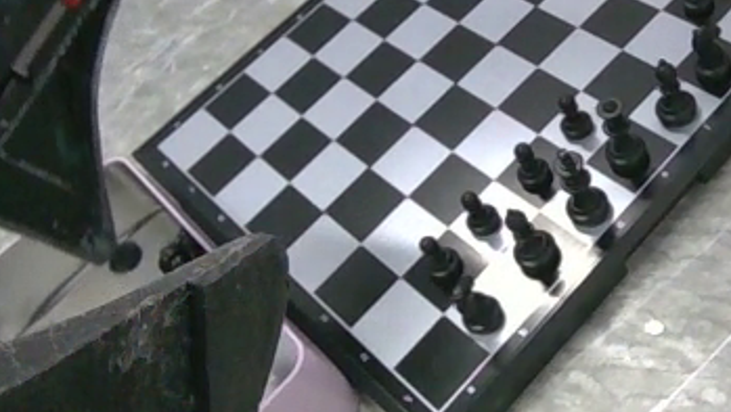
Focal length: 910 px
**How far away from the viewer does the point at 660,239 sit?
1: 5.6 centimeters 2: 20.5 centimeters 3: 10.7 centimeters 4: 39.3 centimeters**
4

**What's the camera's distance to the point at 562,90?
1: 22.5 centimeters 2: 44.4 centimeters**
2

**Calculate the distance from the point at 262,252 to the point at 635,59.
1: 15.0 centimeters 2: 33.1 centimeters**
2

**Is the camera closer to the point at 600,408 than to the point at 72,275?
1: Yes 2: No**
1

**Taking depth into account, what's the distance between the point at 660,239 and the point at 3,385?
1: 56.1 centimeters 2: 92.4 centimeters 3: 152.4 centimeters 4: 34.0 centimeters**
4

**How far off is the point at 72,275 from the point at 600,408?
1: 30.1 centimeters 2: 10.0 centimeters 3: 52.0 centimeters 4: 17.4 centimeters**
1

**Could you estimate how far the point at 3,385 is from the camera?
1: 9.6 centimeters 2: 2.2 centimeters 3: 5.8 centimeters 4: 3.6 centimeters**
1

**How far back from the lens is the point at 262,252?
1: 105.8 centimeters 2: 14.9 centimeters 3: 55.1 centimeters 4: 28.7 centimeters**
2

